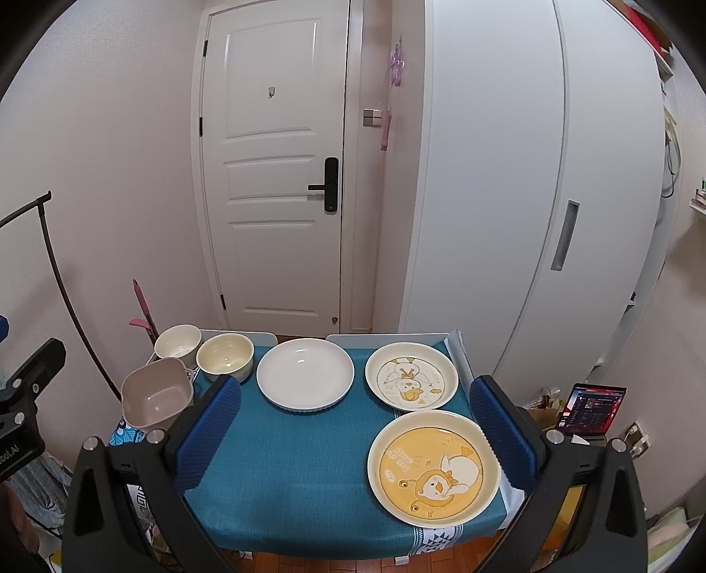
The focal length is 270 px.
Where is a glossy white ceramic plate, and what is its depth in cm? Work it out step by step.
Pixel: (306, 373)
Edges: (256, 375), (354, 375)
Size in pixels = 354 - 256 = 98 px
Physical size ≈ 17.2 cm
Distance from the camera = focal length · physical size / size in pixels = 270 · 17.2 / 98 = 47.4 cm
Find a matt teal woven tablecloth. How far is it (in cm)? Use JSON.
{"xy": [309, 463], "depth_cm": 33.1}
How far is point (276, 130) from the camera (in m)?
1.08
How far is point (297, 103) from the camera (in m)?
1.01
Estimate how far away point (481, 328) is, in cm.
68.4
